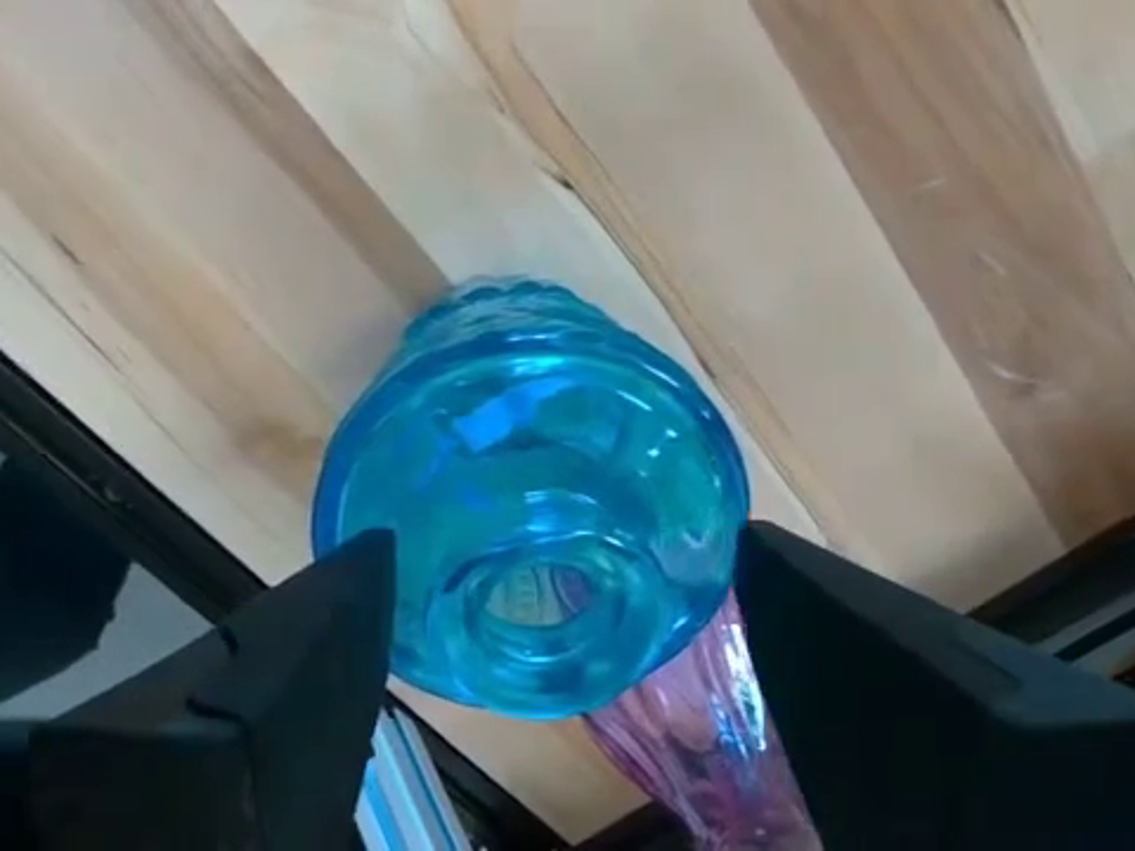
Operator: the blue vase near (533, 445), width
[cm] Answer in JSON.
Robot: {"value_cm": 6.2}
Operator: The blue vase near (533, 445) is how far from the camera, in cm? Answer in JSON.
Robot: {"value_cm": 10.9}
